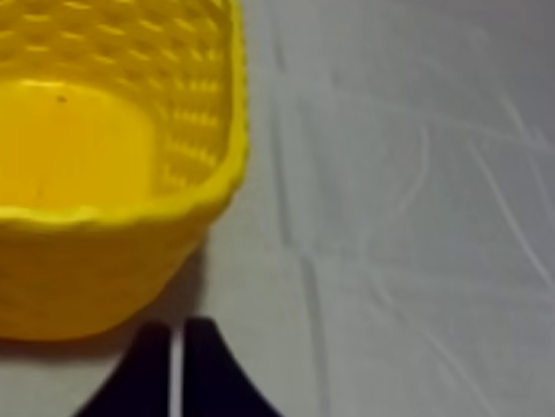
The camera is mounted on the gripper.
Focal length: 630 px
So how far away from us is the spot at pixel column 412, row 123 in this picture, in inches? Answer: 19 inches
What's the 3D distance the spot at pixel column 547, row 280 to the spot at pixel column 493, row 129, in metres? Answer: 0.16 metres
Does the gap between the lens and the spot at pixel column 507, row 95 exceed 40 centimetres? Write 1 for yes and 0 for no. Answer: 1
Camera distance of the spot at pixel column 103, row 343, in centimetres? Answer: 28 centimetres
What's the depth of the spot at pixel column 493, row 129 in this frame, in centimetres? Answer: 53 centimetres
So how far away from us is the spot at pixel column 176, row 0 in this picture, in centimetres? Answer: 35 centimetres
